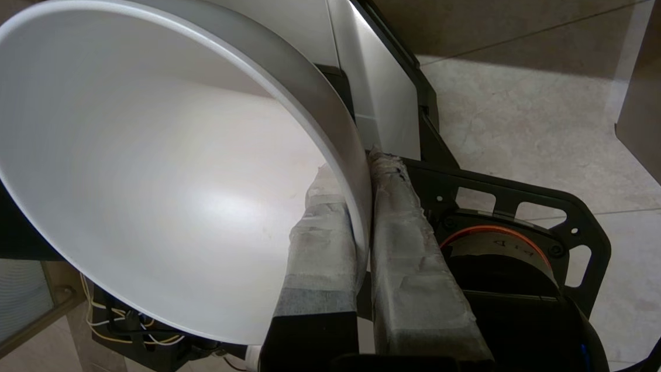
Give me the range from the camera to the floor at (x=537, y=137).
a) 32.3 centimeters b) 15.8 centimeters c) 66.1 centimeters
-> c
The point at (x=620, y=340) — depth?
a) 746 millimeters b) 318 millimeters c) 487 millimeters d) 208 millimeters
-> a
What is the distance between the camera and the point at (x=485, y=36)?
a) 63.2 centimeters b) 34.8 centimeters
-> a
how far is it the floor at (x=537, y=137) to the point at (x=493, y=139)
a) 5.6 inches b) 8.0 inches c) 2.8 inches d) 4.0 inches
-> c
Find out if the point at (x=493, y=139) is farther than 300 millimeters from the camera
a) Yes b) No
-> a
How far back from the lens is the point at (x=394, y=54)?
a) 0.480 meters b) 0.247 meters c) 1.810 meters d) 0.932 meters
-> a
